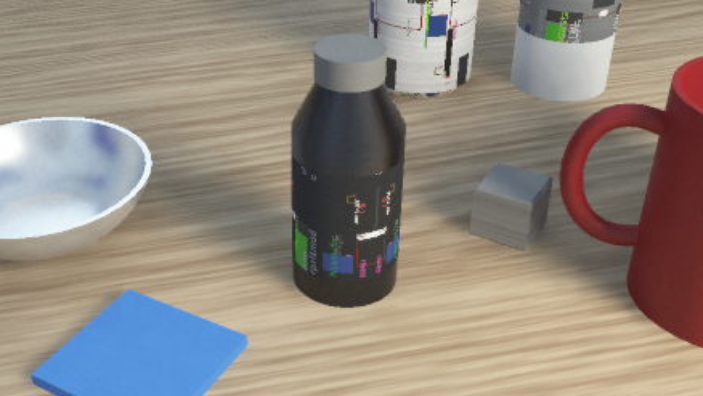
<question>Report the depth value at the tile at column 140, row 364. Use millimetres.</question>
<answer>372 mm</answer>
<question>Report the depth value at the bottle at column 347, row 177. Use millimetres.</question>
<answer>380 mm</answer>
<question>Report the depth value at the surface at column 119, row 159. Use millimetres.</question>
<answer>484 mm</answer>
